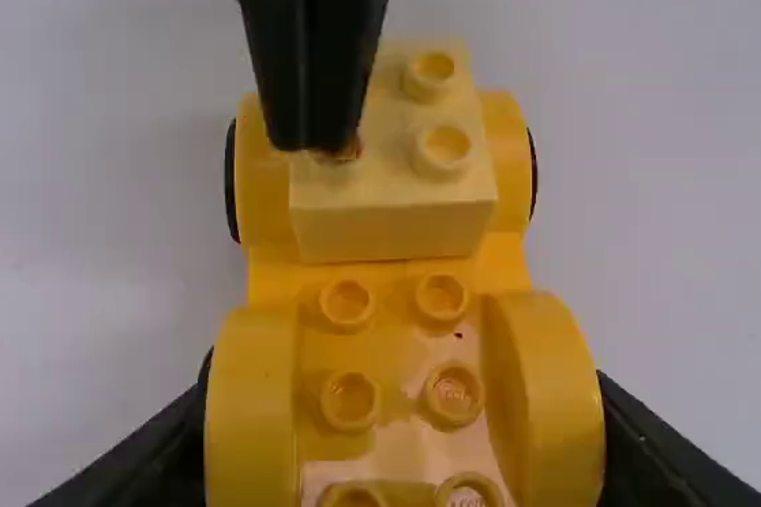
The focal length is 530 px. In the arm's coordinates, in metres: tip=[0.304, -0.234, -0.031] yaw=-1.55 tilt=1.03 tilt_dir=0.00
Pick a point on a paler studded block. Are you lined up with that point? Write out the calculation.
Paler studded block: pixel (392, 228)
Going straight down, the gripper lands at: (403, 401)
Gap right in the image ≈ -0.003 m
Gap up in the image ≈ 0.019 m
Image right, in the arm's axes = (cos(yaw), sin(yaw)) = (cos(-1.55), sin(-1.55)) = (0.021, -1.000)
Image up, in the arm's axes = (-sin(yaw), cos(yaw)) = (1.000, 0.021)
Move = gap right · image right + gap up · image up = -0.003 · (0.021, -1.000) + 0.019 · (1.000, 0.021) = (0.019, 0.003) m
Goal = tip + move = (0.304, -0.234) + (0.019, 0.003) = (0.323, -0.231) m
Distance to move = √(0.019² + 0.003²) = 0.019 m
Lined up (within 0.02 m)? 0.019 < 0.02, so yes
